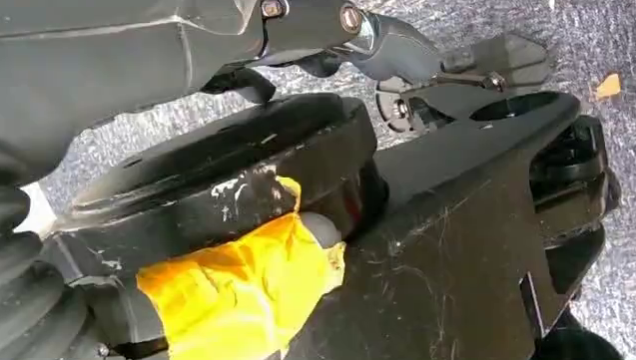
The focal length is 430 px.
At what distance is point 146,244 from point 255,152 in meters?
0.04

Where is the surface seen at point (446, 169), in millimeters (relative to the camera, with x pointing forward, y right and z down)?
(155, 47, -4)

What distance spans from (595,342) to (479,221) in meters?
0.18

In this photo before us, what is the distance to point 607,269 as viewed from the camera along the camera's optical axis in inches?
19.26

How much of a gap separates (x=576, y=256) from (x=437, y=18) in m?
0.34

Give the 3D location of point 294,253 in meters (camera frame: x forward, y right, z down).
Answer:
(0.095, -0.005, 0.016)

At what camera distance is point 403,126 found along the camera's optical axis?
0.50 m

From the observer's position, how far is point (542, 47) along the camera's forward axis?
42.2 cm

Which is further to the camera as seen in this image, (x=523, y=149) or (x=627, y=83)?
(x=627, y=83)

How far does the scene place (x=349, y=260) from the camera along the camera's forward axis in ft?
0.39

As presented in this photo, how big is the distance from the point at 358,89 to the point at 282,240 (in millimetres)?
449

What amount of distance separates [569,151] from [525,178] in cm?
4.6

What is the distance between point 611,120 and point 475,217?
377mm

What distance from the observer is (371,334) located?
12.3 cm

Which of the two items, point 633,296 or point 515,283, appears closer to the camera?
point 515,283

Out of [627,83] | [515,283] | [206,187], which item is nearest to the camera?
[206,187]

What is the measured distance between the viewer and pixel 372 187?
0.14 meters

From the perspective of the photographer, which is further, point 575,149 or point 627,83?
point 627,83

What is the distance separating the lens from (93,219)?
114 millimetres

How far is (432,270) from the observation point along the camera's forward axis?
0.13 m

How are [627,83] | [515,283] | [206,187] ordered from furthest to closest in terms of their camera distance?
[627,83]
[515,283]
[206,187]

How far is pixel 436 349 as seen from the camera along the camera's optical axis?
0.448 feet

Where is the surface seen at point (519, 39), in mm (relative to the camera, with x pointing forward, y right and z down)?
(415, 198, -138)
